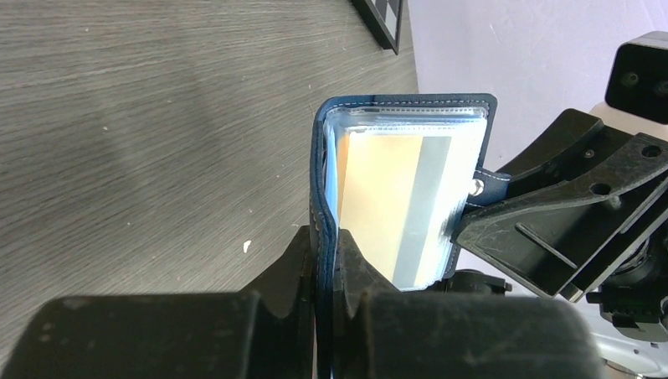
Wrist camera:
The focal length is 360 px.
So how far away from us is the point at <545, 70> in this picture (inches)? 23.7
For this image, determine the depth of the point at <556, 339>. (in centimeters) 3.2
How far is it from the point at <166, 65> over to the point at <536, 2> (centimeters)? 59.2
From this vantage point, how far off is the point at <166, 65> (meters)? 0.221
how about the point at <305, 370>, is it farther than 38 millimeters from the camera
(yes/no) yes
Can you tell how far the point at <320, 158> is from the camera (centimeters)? 12.3
